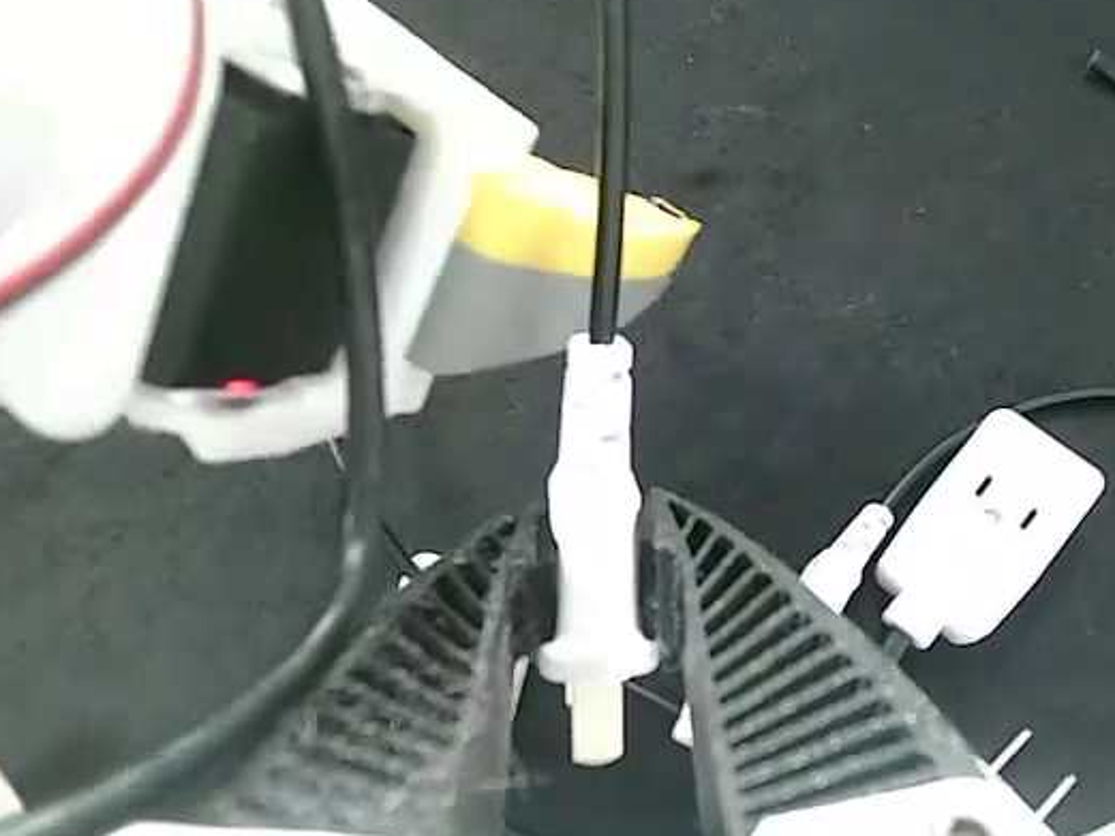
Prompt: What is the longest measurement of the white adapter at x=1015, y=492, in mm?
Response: I'd say 57 millimeters.

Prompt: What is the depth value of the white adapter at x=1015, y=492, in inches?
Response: 8.8 inches.

